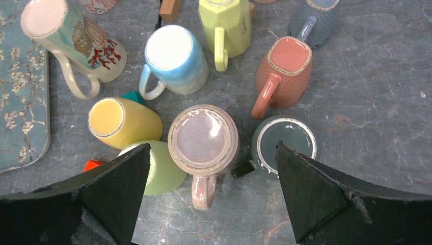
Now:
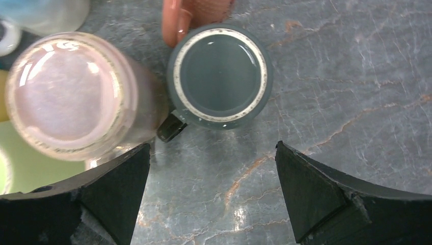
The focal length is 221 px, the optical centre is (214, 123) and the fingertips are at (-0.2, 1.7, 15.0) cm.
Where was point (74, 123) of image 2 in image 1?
[199, 153]
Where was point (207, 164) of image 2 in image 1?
[257, 204]
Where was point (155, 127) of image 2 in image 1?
[231, 167]
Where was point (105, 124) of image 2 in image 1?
[217, 158]
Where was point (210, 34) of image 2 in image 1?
[284, 120]
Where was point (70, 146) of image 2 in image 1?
[194, 165]
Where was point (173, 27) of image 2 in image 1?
[261, 109]
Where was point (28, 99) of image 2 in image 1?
[180, 135]
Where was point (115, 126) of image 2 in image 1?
[221, 161]
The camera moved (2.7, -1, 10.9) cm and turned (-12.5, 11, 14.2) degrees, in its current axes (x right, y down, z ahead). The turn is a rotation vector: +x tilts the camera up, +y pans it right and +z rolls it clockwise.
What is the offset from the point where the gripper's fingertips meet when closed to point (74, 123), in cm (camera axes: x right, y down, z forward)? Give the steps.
In image 1: (199, 153)
Lens distortion: small
Corrected for the turn = (199, 153) rotated by (12.5, -11, -14.2) degrees = (158, 113)
Shift in x = 158 − 74 = 84 px
Pixels from centre = 158 − 214 = -56 px
Depth = (focal length × move right − pixels from centre × move ahead) / shift = (221 × 2.7 − (-56) × 10.9) / 84 = (596.7 − (-610.4)) / 84 = 1207.1 / 84 = 14.4 cm
Right of the camera = (x − centre x) × depth / focal length = (74 − 214) × 14.4 / 221 = -9.1 cm
Down from the camera = (y − centre y) × depth / focal length = (123 − 123) × 14.4 / 221 = 0.0 cm
From the fingertips = (right, down, depth) − fingertips = (-9.1, 0.0, 14.4) − (-0.2, 1.7, 15.0) = (-8.9, -1.7, -0.6) cm
Between the fingers? no
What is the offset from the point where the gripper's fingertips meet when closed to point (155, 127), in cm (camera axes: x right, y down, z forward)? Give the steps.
In image 1: (231, 167)
Lens distortion: small
Corrected for the turn = (231, 167) rotated by (12.5, -11, -14.2) degrees = (193, 118)
Shift in x = 193 − 155 = 38 px
Pixels from centre = 193 − 214 = -21 px
Depth = (focal length × move right − pixels from centre × move ahead) / shift = (221 × 2.7 − (-21) × 10.9) / 38 = (596.7 − (-228.9)) / 38 = 825.6 / 38 = 21.7 cm
Right of the camera = (x − centre x) × depth / focal length = (155 − 214) × 21.7 / 221 = -5.8 cm
Down from the camera = (y − centre y) × depth / focal length = (127 − 123) × 21.7 / 221 = 0.4 cm
From the fingertips = (right, down, depth) − fingertips = (-5.8, 0.4, 21.7) − (-0.2, 1.7, 15.0) = (-5.6, -1.3, 6.7) cm
Between the fingers? no
